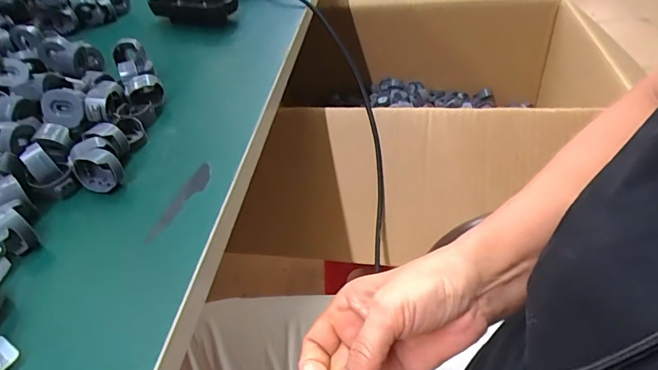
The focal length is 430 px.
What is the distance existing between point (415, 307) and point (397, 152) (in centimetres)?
26.7

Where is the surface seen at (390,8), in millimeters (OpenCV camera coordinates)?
(111, -316, 765)

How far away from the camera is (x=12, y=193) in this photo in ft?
0.841

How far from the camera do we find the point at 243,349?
0.413 m

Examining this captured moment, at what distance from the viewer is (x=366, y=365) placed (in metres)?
0.245

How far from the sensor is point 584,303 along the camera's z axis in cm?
18.6

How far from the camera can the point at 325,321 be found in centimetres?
28.2

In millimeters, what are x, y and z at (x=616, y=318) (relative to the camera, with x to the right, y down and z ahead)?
(114, 53, 170)

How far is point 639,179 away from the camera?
196 millimetres

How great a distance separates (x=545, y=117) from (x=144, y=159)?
393mm

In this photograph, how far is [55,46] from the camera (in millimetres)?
368

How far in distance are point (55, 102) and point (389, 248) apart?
1.156 feet

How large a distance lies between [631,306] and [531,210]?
0.124m

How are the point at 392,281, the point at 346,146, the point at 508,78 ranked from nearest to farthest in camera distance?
the point at 392,281 < the point at 346,146 < the point at 508,78

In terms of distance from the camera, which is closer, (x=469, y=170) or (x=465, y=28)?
(x=469, y=170)

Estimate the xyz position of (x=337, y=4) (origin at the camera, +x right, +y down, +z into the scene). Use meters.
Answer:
(0.015, -0.308, 0.730)

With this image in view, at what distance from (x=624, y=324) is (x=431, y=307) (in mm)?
100

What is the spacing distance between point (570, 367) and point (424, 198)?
0.316m

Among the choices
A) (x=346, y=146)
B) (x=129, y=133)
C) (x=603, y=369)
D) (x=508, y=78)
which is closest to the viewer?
(x=603, y=369)

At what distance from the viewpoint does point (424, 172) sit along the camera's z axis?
1.583ft

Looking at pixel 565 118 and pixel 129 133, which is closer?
pixel 129 133

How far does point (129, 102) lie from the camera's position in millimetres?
353

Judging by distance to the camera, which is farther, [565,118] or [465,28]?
[465,28]
